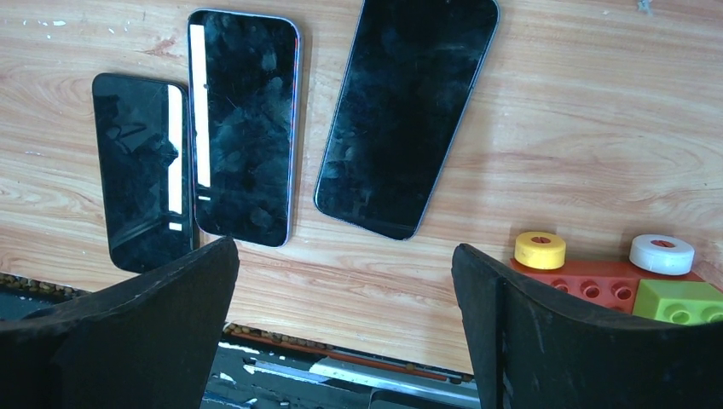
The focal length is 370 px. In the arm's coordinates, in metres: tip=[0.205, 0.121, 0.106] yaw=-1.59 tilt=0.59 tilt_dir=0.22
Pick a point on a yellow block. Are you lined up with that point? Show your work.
Yellow block: at (540, 246)
Going straight down, the gripper lands at: (371, 190)
Error right in the image ≈ 0.099 m
Error up in the image ≈ -0.025 m
Image right, in the arm's axes = (cos(yaw), sin(yaw)) = (cos(-1.59), sin(-1.59)) = (-0.019, -1.000)
Image up, in the arm's axes = (-sin(yaw), cos(yaw)) = (1.000, -0.019)
Move = error right * image right + error up * image up = 0.099 * (-0.019, -1.000) + (-0.025) * (1.000, -0.019) = (-0.027, -0.099) m
Target = tip + move = (0.205, 0.121) + (-0.027, -0.099) = (0.178, 0.022) m
Distance to move = sqrt((-0.027)^2 + (-0.099)^2) = 0.103 m
Lined up (within 0.02 m)? 0.103 >= 0.02, so no
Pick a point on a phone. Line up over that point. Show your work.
Phone: at (420, 46)
Going straight down, the gripper lands at: (371, 190)
Error right in the image ≈ 0.026 m
Error up in the image ≈ 0.083 m
Image right, in the arm's axes = (cos(yaw), sin(yaw)) = (cos(-1.59), sin(-1.59)) = (-0.019, -1.000)
Image up, in the arm's axes = (-sin(yaw), cos(yaw)) = (1.000, -0.019)
Move = error right * image right + error up * image up = 0.026 * (-0.019, -1.000) + 0.083 * (1.000, -0.019) = (0.083, -0.028) m
Target = tip + move = (0.205, 0.121) + (0.083, -0.028) = (0.288, 0.093) m
Distance to move = sqrt(0.083^2 + (-0.028)^2) = 0.088 m
Lined up before moving (within 0.02 m)? 0.088 >= 0.02, so no
